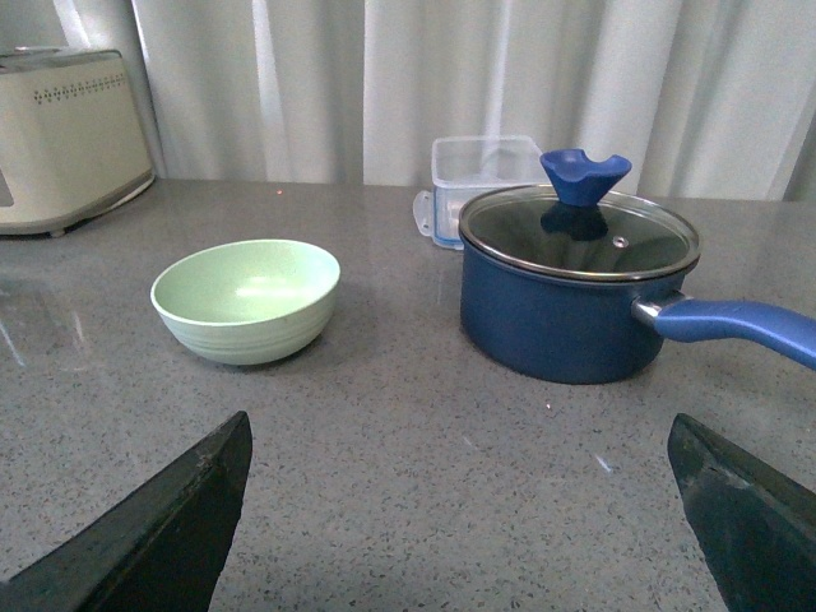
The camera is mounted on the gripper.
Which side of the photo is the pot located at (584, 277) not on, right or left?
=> left
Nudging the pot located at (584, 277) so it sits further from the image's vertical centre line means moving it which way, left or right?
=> right
